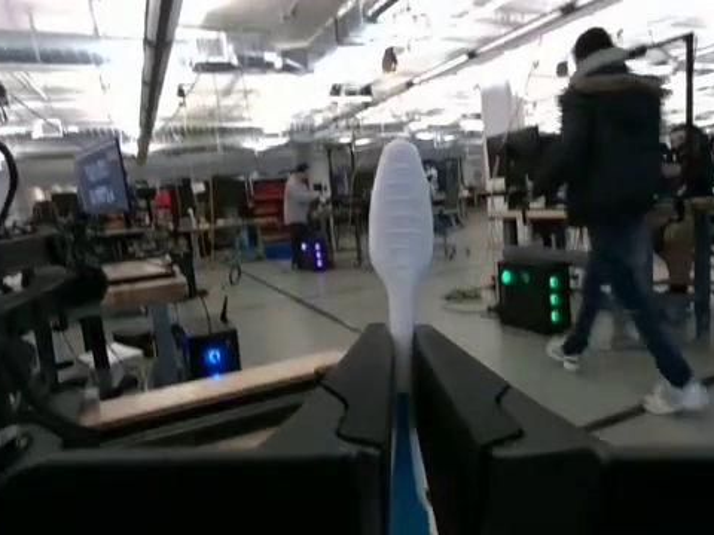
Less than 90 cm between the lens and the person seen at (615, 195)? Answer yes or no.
No.
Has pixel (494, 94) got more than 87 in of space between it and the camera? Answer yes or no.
Yes.
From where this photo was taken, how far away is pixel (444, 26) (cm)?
504 cm.
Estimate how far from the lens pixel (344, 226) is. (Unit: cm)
604 cm.
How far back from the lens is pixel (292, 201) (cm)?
581 cm.
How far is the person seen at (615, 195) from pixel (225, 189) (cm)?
459 cm.
